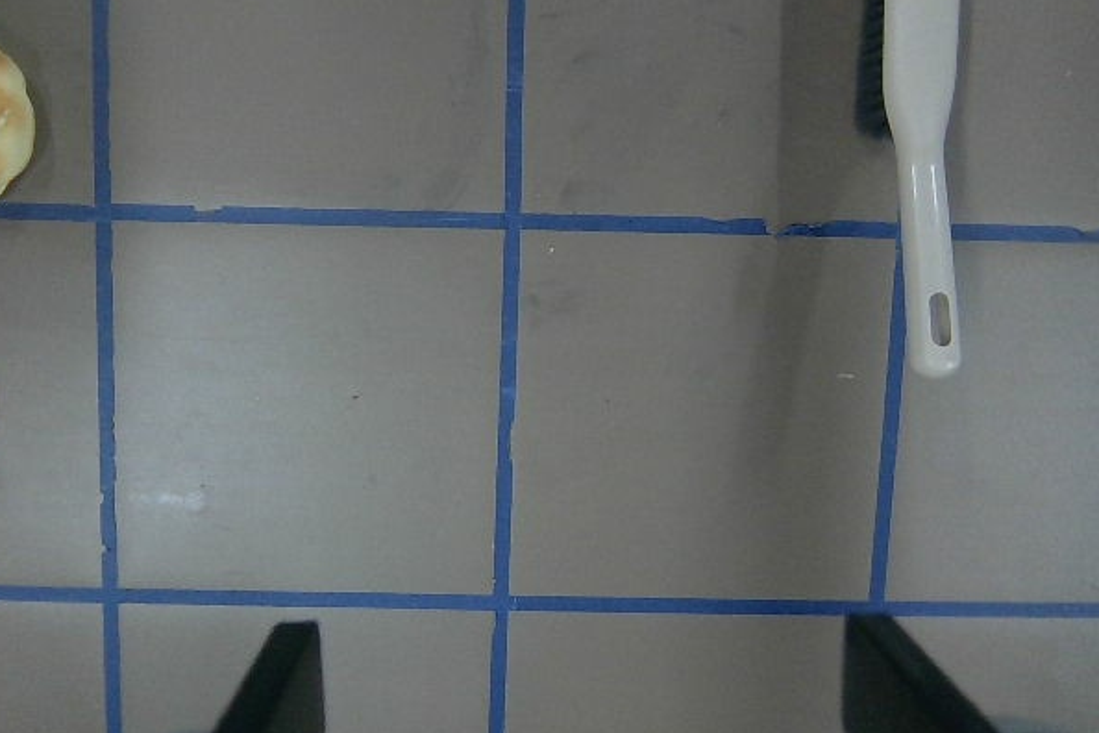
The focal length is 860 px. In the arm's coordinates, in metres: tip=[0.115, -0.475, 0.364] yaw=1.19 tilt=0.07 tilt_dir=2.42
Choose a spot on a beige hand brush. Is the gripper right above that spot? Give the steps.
Beige hand brush: at (918, 104)
Spot straight below the gripper: (526, 400)
Error right in the image ≈ 0.209 m
Error up in the image ≈ 0.159 m
Image right, in the arm's axes = (cos(yaw), sin(yaw)) = (cos(1.19), sin(1.19)) = (0.372, 0.928)
Image up, in the arm's axes = (-sin(yaw), cos(yaw)) = (-0.928, 0.372)
Move = error right × image right + error up × image up = 0.209 × (0.372, 0.928) + 0.159 × (-0.928, 0.372) = (-0.070, 0.253) m
Goal = tip + move = (0.115, -0.475) + (-0.070, 0.253) = (0.045, -0.222) m
Length of the move = √((-0.070)² + 0.253²) = 0.263 m
Lined up (within 0.02 m)? 0.263 ≥ 0.02, so no
